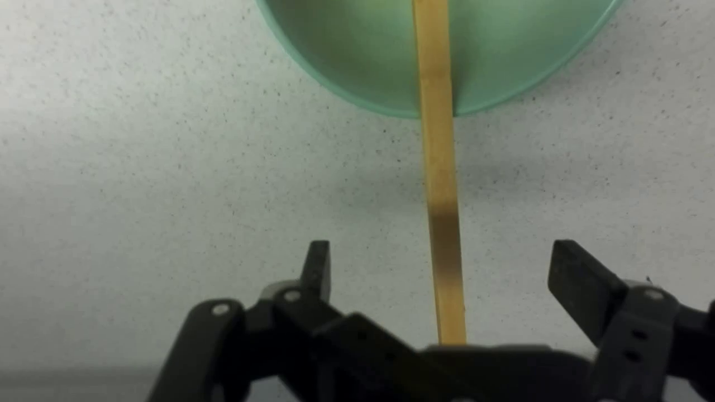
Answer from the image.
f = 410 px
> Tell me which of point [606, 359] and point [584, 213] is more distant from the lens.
Given point [606, 359] and point [584, 213], the farther one from the lens is point [584, 213].
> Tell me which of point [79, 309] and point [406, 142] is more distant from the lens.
Given point [79, 309] and point [406, 142], the farther one from the lens is point [79, 309].
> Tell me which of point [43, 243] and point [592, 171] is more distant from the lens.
Given point [43, 243] and point [592, 171], the farther one from the lens is point [43, 243].
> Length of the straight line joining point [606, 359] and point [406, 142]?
Between point [606, 359] and point [406, 142], the distance is 251 millimeters.
